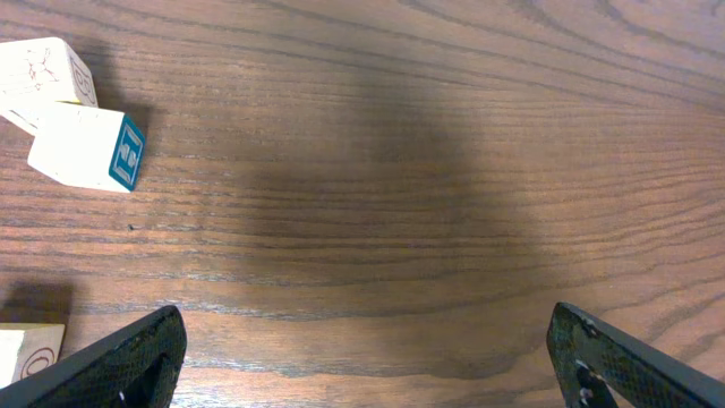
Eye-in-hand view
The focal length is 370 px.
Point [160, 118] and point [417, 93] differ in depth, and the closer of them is point [160, 118].
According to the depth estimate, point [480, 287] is 20.9 cm from the camera.
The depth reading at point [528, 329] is 21.0 cm.
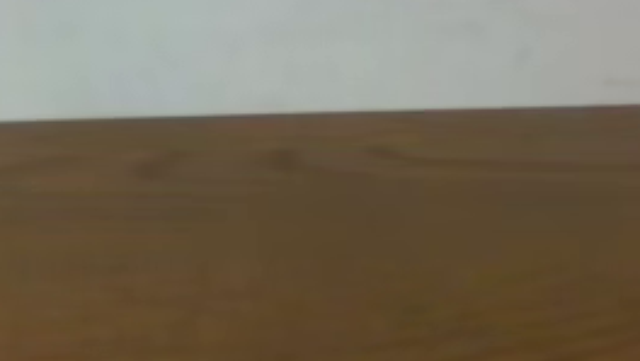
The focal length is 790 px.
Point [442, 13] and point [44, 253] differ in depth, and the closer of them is point [44, 253].
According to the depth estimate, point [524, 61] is 64.9 cm from the camera.
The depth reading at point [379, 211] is 49.3 cm.
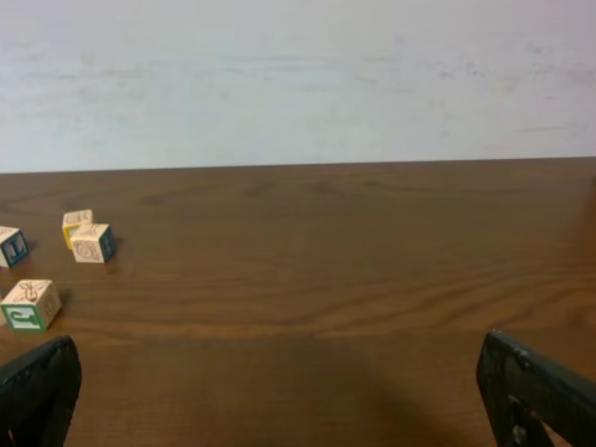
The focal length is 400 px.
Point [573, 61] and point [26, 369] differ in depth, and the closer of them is point [26, 369].
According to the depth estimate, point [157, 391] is 26.8 cm from the camera.
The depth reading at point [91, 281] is 36.4 cm.
